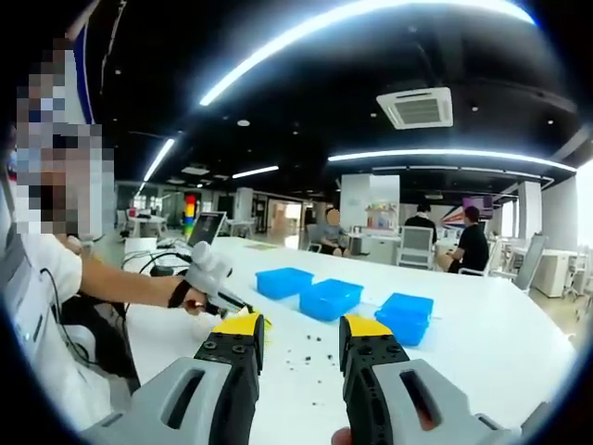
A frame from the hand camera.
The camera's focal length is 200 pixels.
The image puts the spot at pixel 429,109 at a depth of 1.74 metres.
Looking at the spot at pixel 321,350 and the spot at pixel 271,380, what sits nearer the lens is the spot at pixel 271,380.
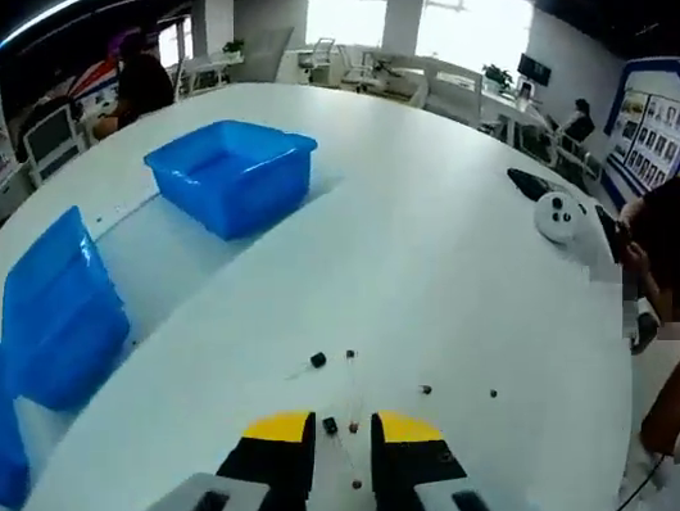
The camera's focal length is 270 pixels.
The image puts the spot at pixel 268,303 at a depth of 0.18 metres.
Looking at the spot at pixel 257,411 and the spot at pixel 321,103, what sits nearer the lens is the spot at pixel 257,411.
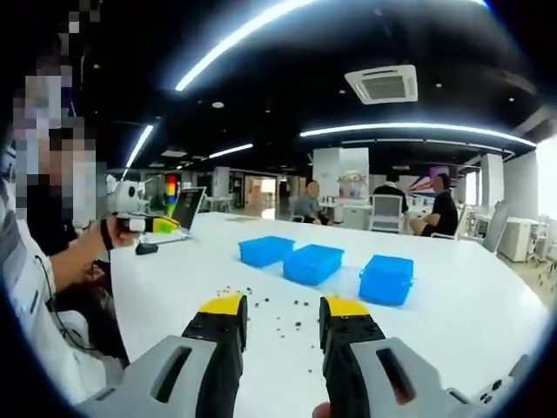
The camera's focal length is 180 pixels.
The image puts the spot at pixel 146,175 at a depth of 4.71 metres.
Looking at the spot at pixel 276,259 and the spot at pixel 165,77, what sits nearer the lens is the spot at pixel 276,259.
